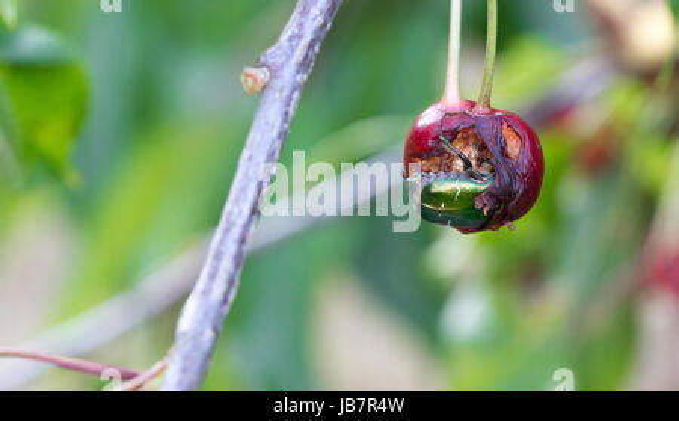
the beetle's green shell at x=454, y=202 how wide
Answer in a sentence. It measures about 7 mm.
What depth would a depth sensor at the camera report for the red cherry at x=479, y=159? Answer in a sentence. The depth is 233 mm.
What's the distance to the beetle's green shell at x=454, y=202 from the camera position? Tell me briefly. 228 mm.
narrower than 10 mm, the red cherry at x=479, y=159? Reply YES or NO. NO
